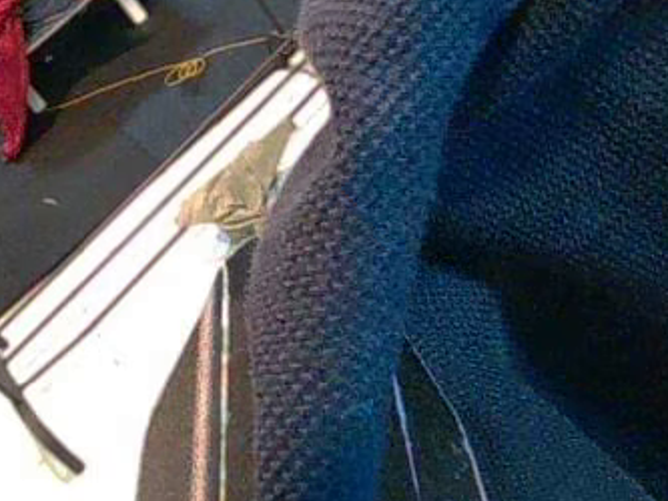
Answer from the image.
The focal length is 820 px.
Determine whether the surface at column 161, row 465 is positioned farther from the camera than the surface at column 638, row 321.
No
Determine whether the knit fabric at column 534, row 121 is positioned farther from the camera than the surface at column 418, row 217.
Yes
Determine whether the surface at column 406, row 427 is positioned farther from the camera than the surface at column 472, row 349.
No
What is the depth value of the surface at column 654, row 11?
Roughly 8.1 cm
